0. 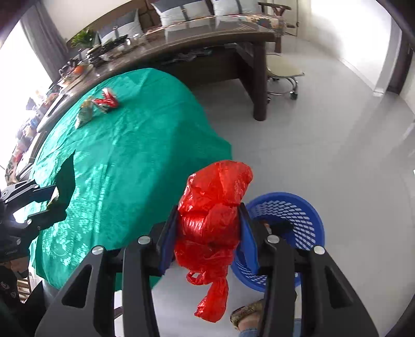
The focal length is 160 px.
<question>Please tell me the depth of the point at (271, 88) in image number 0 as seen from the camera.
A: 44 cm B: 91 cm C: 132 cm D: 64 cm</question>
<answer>B</answer>
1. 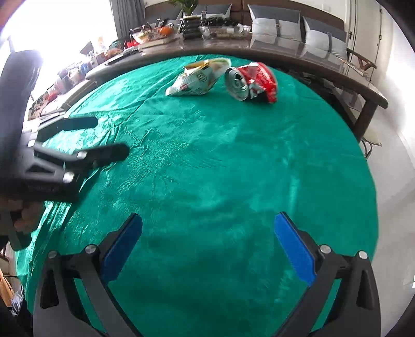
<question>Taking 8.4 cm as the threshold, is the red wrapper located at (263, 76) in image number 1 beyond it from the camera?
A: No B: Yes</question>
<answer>B</answer>
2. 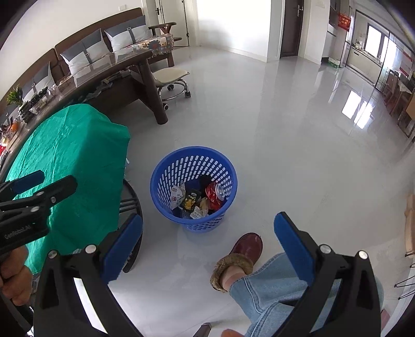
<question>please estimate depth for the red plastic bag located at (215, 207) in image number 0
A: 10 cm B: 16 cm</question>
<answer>A</answer>
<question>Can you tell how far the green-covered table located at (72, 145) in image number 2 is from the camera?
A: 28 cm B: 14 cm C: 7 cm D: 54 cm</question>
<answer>A</answer>
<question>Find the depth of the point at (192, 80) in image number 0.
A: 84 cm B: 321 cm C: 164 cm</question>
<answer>A</answer>
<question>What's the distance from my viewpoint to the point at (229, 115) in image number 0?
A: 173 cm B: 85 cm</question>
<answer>B</answer>
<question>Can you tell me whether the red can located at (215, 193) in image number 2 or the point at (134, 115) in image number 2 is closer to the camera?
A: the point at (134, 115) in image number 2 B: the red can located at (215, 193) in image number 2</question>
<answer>B</answer>
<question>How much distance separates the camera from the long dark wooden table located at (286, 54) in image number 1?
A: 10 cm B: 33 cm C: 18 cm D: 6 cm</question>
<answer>B</answer>
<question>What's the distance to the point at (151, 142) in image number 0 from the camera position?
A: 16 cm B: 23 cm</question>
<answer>B</answer>
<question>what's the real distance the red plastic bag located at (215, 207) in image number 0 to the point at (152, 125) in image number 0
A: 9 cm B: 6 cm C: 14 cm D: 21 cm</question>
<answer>D</answer>
